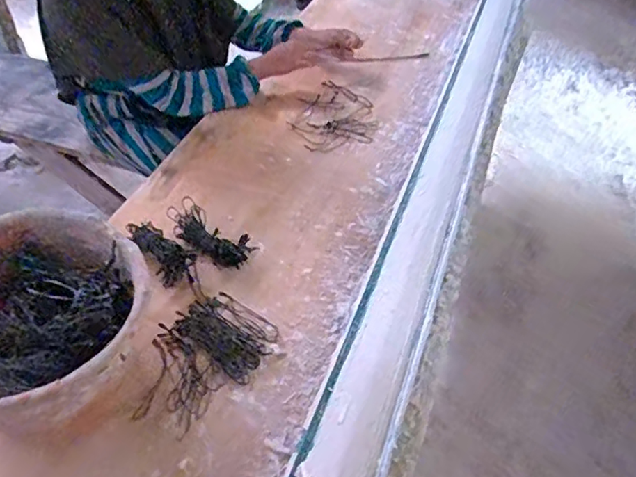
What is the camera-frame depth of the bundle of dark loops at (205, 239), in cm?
91.1
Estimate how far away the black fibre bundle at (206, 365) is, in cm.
76.9
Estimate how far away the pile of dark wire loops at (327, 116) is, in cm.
121.4
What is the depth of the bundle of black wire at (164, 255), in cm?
86.2
